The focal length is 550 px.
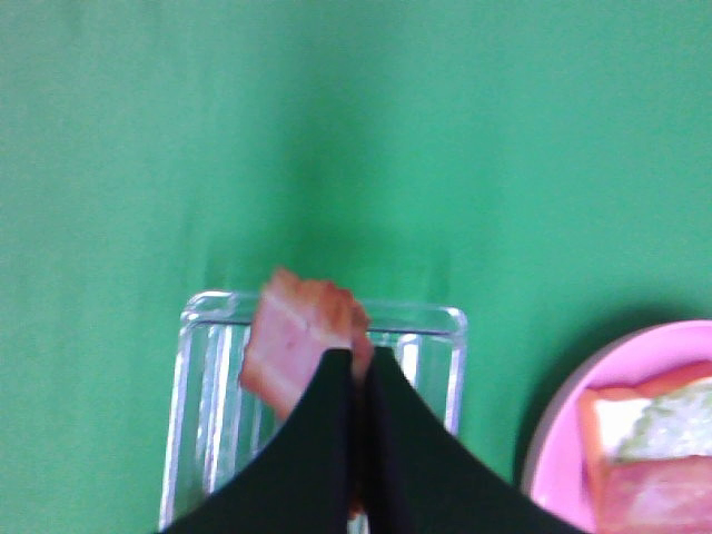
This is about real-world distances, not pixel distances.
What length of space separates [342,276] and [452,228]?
0.226 ft

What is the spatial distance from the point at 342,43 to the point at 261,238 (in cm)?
11.3

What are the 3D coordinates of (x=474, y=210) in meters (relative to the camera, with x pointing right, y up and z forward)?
(0.069, 0.018, 0.314)

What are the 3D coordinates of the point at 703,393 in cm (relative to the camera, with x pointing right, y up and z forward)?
(20.0, -8.6, 31.7)

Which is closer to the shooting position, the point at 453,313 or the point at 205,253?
the point at 205,253

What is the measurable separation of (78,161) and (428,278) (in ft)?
0.630

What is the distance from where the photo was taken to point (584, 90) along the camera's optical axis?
0.323 m

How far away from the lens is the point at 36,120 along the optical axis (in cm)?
26.8

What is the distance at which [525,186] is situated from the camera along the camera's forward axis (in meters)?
0.320

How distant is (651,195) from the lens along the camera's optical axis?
1.102ft

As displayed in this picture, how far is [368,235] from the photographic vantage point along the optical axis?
0.995 ft

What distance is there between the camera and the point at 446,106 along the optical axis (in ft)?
1.010

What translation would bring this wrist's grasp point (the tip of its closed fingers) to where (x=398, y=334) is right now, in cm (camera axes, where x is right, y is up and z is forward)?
(2.5, -2.0, 18.8)

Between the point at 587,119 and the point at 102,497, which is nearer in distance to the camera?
the point at 102,497

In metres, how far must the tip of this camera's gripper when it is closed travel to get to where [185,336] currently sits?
0.189

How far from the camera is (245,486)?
69 mm

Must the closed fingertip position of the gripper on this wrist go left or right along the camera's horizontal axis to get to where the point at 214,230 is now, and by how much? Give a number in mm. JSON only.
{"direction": "left", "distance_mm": 73}

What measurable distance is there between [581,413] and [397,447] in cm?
28.5

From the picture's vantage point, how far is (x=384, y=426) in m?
0.085

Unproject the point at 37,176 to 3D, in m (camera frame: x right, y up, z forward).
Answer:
(-0.154, 0.032, 0.270)

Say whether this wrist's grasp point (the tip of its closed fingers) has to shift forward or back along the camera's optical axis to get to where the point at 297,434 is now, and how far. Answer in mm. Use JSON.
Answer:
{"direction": "back", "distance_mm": 38}

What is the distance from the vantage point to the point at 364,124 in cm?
30.0

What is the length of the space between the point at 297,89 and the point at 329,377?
22.0 cm

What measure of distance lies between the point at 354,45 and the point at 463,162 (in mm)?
88
